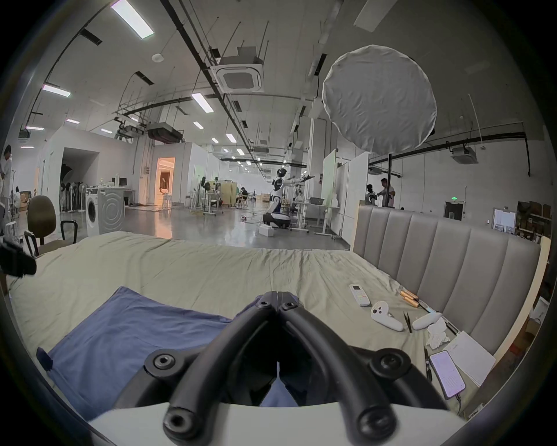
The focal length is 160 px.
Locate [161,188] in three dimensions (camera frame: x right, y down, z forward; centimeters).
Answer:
(-541.8, -163.0, 625.8)

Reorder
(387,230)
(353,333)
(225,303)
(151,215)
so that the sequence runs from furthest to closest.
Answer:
(151,215) → (387,230) → (225,303) → (353,333)

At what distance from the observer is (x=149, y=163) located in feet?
18.56

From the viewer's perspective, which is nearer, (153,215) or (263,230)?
(263,230)

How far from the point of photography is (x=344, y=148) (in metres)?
6.32

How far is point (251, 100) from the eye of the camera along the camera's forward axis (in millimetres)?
5520

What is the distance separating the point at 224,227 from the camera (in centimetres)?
378.7

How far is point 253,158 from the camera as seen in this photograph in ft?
23.04

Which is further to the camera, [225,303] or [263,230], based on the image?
[263,230]

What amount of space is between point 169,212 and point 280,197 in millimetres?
4019

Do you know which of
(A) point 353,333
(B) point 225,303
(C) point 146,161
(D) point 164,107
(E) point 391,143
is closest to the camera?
(A) point 353,333

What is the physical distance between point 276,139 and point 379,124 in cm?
759.6

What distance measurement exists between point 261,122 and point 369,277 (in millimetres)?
7897

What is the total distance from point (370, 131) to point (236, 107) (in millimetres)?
7120

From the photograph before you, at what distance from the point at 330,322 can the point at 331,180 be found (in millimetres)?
3899

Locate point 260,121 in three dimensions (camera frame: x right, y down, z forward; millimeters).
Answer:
(-837, -4714, 6659)

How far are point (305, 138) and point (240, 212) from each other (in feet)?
14.07

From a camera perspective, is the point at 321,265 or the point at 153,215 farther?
the point at 153,215

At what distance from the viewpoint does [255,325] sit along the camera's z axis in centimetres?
7.4

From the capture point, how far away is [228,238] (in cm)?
297.1

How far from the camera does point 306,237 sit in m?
3.46

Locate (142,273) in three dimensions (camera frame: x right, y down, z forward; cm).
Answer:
(-55.5, 20.6, 50.0)

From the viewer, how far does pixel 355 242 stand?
1.06 meters
